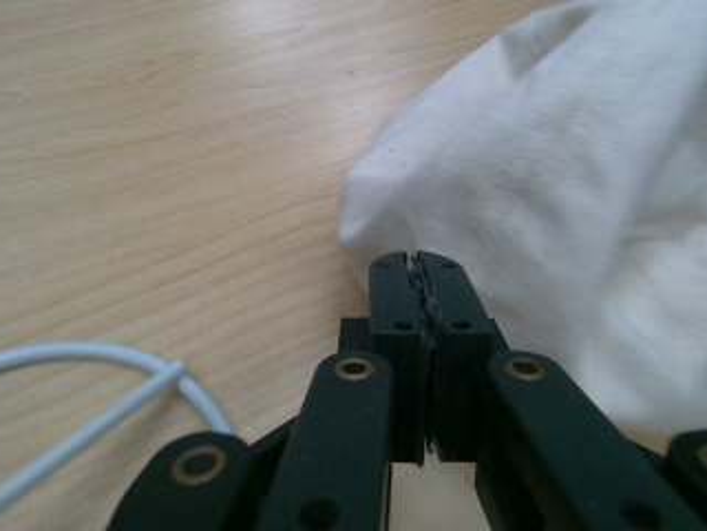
viewer distance to pixel 438,271 ... 0.101m.
depth to pixel 202,324 ... 0.175m.
sensor-to-pixel 162,295 distance ... 0.183m.
